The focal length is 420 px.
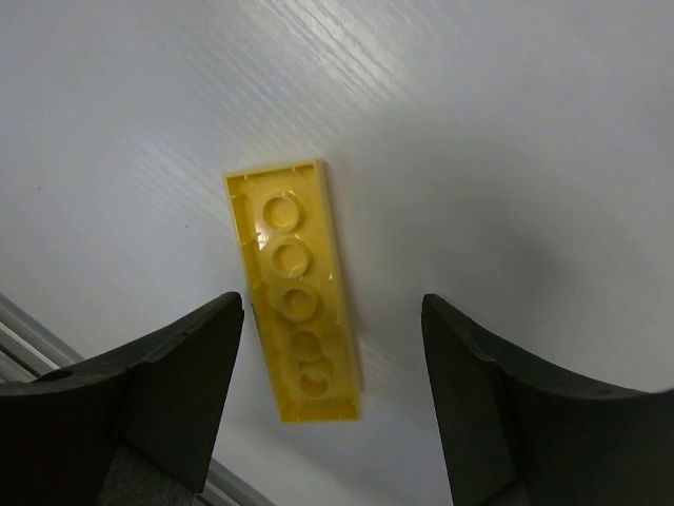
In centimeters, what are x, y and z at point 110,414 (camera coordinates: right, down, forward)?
(-3.9, 2.7, 6.7)

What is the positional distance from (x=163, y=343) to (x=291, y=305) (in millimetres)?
57

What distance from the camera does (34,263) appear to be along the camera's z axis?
166 millimetres

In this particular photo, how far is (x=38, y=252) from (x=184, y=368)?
4.40 inches

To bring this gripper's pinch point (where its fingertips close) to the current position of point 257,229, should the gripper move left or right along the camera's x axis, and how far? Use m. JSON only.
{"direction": "left", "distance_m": 0.025}

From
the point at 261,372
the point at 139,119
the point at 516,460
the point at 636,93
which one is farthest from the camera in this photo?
the point at 261,372

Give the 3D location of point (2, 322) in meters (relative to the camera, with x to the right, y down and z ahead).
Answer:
(-0.146, 0.030, 0.173)

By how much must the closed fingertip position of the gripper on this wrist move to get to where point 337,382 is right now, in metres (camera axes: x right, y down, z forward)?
(0.002, 0.031, 0.006)

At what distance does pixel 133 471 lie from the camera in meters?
0.076

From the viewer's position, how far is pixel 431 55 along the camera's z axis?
12.7 centimetres

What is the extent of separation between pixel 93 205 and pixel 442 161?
0.130 meters

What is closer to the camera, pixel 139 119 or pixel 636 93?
pixel 636 93

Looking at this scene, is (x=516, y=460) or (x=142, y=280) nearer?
(x=516, y=460)

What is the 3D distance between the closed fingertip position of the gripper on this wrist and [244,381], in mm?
53

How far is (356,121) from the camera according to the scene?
0.443 feet

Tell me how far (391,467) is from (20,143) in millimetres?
192

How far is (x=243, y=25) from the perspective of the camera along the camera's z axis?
0.430 feet

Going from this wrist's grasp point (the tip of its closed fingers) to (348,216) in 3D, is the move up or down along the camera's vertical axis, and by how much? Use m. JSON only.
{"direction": "up", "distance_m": 0.031}

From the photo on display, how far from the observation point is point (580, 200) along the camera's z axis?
0.133 meters

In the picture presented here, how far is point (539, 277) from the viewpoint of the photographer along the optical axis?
0.142 meters

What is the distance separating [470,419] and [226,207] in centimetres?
10.5

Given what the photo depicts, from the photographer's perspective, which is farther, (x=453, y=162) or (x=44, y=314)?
(x=44, y=314)

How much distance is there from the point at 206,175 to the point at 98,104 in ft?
0.149

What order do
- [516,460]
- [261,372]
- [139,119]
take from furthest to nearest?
[261,372], [139,119], [516,460]

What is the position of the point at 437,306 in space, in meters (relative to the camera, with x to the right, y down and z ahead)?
(0.028, 0.017, 0.129)

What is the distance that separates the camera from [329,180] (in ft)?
0.464

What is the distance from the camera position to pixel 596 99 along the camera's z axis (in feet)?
0.408
